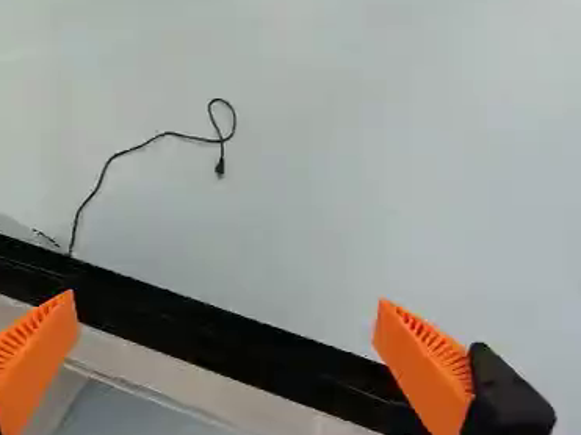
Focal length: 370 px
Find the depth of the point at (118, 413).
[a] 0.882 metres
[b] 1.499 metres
a
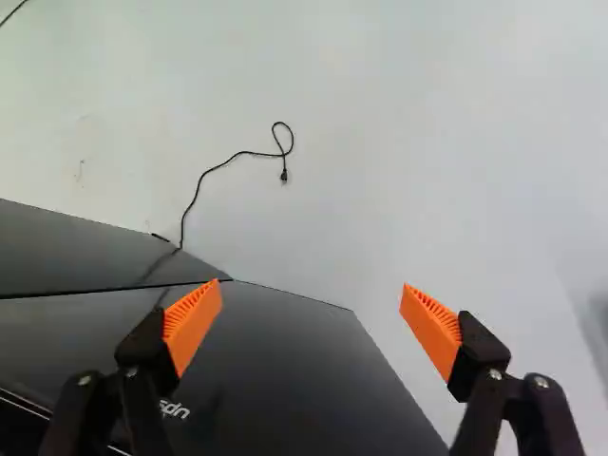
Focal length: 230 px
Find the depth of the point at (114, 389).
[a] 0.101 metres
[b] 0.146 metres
a
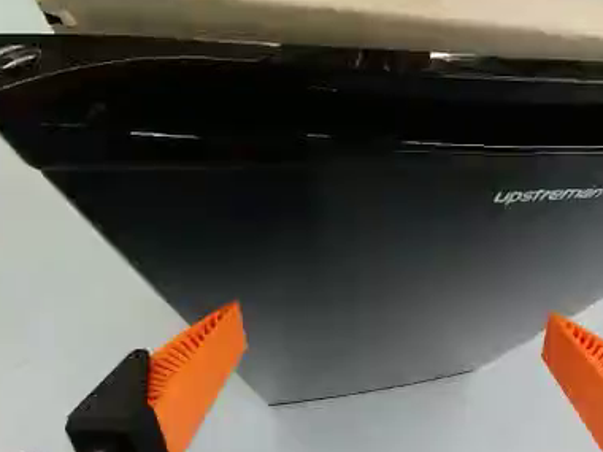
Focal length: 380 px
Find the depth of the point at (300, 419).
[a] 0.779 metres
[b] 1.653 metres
a
